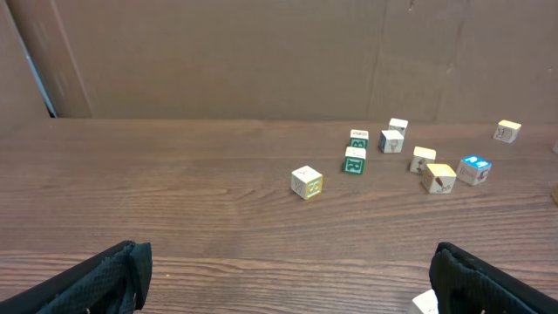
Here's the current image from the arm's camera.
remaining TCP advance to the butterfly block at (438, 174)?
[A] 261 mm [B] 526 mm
[A]
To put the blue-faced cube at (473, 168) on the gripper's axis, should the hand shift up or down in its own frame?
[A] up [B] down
[B]
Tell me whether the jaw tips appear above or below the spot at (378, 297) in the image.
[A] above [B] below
[A]
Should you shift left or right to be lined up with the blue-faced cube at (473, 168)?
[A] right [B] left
[A]
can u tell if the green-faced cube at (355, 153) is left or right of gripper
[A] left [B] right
[B]
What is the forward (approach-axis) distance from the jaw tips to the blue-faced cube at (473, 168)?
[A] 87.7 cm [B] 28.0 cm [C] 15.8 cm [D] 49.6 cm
[B]
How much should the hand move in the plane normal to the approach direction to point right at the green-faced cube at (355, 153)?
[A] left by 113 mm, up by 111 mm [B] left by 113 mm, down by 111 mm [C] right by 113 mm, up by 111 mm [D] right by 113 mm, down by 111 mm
[D]
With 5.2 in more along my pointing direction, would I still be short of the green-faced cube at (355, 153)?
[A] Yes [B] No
[A]
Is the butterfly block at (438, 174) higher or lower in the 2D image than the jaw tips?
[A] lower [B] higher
[B]
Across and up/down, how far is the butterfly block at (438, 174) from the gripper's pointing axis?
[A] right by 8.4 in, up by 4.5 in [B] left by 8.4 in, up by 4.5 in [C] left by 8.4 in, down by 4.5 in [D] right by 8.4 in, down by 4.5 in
[D]
